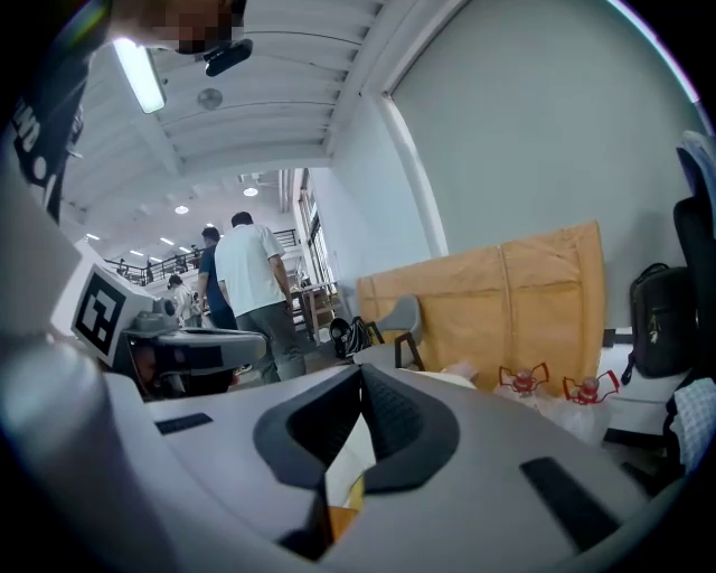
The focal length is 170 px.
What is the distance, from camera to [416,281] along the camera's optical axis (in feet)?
3.83

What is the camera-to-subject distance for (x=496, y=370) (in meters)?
0.69

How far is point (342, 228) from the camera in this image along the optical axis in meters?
2.36

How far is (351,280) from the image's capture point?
2411 mm

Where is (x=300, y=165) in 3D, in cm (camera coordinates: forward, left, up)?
(198.4, 83.8, 157.3)

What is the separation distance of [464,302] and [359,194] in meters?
1.47

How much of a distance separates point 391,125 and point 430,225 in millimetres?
911

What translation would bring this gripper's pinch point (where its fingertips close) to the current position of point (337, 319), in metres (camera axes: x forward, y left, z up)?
(1.862, 0.278, -0.438)

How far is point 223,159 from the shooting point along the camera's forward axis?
1456 millimetres

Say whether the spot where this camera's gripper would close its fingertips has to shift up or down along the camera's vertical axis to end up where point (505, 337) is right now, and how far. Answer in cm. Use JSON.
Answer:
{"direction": "down", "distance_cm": 23.5}

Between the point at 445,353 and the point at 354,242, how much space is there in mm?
1593

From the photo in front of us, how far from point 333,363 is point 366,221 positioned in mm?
1539

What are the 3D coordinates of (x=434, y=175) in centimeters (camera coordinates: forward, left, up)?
(104.5, -53.3, 75.1)

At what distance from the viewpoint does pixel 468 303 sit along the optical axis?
82.5cm

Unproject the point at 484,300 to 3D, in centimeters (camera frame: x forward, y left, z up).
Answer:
(73.0, -62.6, -11.0)

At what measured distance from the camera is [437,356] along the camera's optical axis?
109.4 centimetres

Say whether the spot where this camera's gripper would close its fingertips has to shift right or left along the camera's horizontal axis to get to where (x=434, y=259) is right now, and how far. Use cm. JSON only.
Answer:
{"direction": "right", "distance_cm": 46.6}

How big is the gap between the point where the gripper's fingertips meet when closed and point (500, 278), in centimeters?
84.2

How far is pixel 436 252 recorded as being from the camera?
3.519 feet

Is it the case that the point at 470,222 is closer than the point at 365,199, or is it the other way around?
the point at 470,222

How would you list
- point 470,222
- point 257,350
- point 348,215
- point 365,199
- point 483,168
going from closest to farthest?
1. point 257,350
2. point 483,168
3. point 470,222
4. point 365,199
5. point 348,215

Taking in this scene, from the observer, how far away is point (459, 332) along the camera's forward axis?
906 millimetres

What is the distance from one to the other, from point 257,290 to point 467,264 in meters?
1.39

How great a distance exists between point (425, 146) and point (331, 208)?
1853 millimetres

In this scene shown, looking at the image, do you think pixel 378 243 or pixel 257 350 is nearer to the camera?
pixel 257 350

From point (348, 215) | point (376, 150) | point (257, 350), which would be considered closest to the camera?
point (257, 350)

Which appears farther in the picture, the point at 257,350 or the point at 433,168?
the point at 433,168
